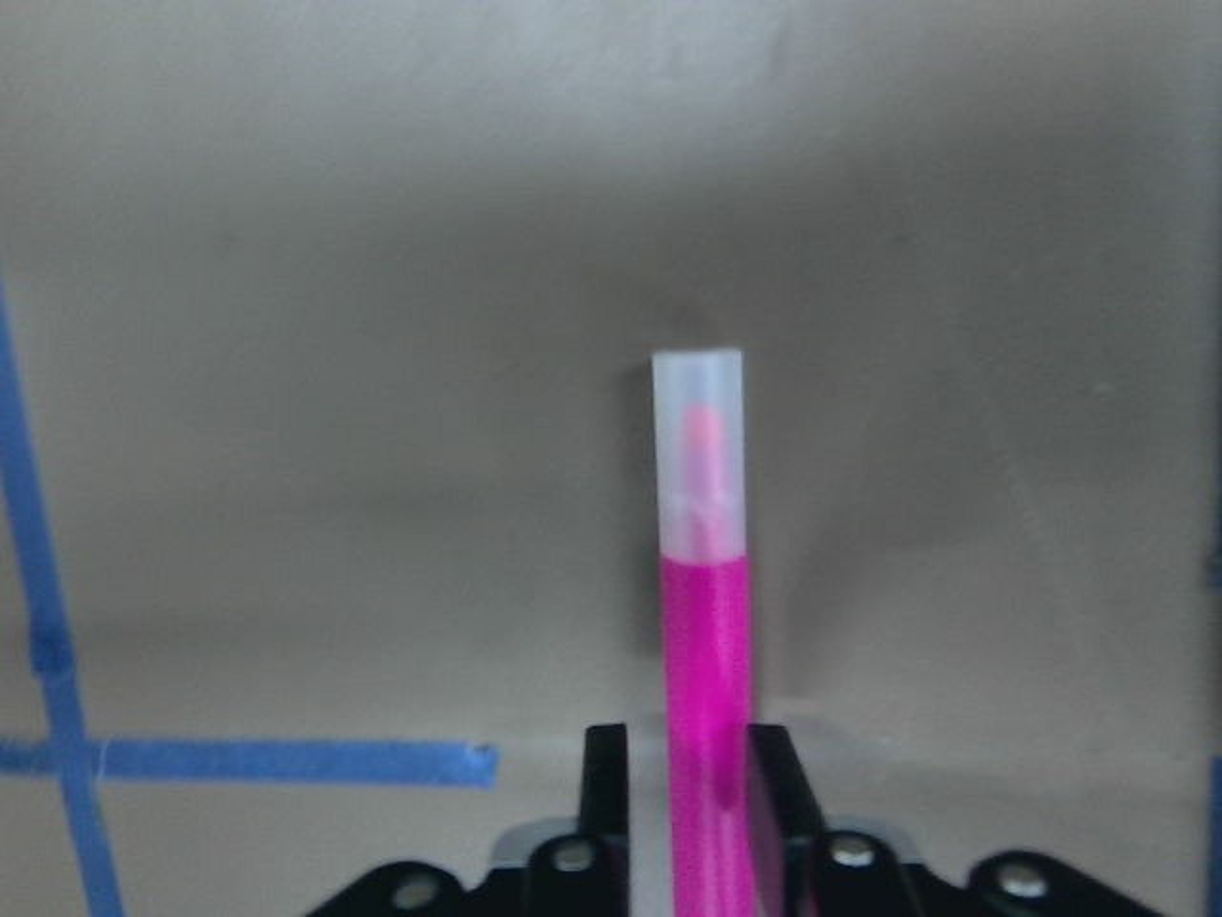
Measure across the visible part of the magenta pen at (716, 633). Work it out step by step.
True span ≈ 1.4 cm
Opposite edges: (664, 635), (748, 632)
Span in pixels = √((748 − 664)² + (635 − 632)²) = 84 px
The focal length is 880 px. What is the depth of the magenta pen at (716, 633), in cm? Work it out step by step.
Distance from the camera = focal length × true span / span in pixels = 880 × 1.4 / 84 = 14.7 cm
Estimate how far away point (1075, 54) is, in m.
0.138
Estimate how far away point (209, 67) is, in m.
0.164
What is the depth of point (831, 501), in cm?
15.9
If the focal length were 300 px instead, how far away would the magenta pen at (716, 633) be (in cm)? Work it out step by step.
Distance from the camera = focal length × true span / span in pixels = 300 × 1.4 / 84 = 5.0 cm
